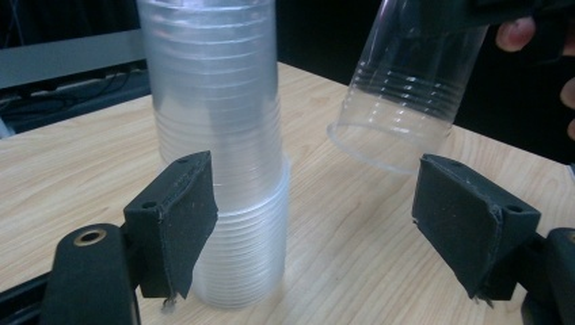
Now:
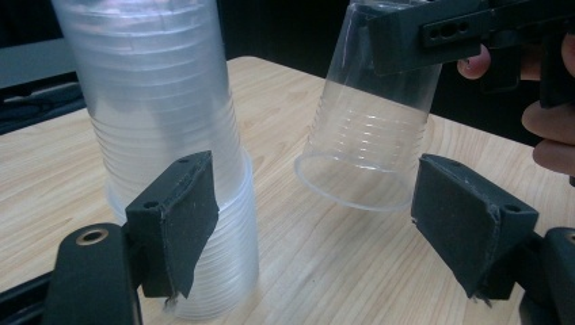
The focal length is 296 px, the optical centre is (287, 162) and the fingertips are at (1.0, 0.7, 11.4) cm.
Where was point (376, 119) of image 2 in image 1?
[401, 123]
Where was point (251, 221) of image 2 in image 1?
[284, 220]
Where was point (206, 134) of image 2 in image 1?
[256, 134]
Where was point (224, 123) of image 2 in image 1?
[271, 125]
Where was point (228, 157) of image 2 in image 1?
[271, 157]
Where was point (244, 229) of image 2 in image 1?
[276, 227]
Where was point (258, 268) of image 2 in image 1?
[284, 264]
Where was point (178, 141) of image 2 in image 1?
[229, 139]
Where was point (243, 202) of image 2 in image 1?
[278, 201]
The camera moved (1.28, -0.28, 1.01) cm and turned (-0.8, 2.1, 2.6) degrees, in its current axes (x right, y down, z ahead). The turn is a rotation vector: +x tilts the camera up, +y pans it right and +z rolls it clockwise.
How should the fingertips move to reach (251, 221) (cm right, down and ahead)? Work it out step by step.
Match in image 1: (284, 220)
Lens distortion: small
Without the rotation = (284, 220) rotated by (0.8, -2.1, -2.6) degrees = (276, 216)
Parallax in x = 276 − 251 = 25 px
Pixels from centre = 276 − 287 = -11 px
Depth = (focal length × move right − pixels from centre × move ahead) ÷ parallax = (296 × 1.28 − (-11) × 1.01) ÷ 25 = (378.88 − (-11.11)) ÷ 25 = 389.99 ÷ 25 = 15.6 cm
Right of the camera = (x − centre x) × depth ÷ focal length = (251 − 287) × 15.6 ÷ 296 = -1.9 cm
Down from the camera = (y − centre y) × depth ÷ focal length = (221 − 162) × 15.6 ÷ 296 = 3.1 cm
From the fingertips = (right, down, depth) − fingertips = (-1.9, 3.1, 15.6) − (1.0, 0.7, 11.4) = (-2.9, 2.4, 4.2) cm
Between the fingers? no
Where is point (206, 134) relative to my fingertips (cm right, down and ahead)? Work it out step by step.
Match in image 1: (256, 134)
Lens distortion: small
Without the rotation = (256, 134) rotated by (0.8, -2.1, -2.6) degrees = (244, 131)
Parallax in x = 244 − 206 = 38 px
Pixels from centre = 244 − 287 = -43 px
Depth = (focal length × move right − pixels from centre × move ahead) ÷ parallax = (296 × 1.28 − (-43) × 1.01) ÷ 38 = (378.88 − (-43.43)) ÷ 38 = 422.31 ÷ 38 = 11.1 cm
Right of the camera = (x − centre x) × depth ÷ focal length = (206 − 287) × 11.1 ÷ 296 = -3.0 cm
Down from the camera = (y − centre y) × depth ÷ focal length = (134 − 162) × 11.1 ÷ 296 = -1.1 cm
From the fingertips = (right, down, depth) − fingertips = (-3.0, -1.1, 11.1) − (1.0, 0.7, 11.4) = (-4.0, -1.8, -0.3) cm
Between the fingers? maybe
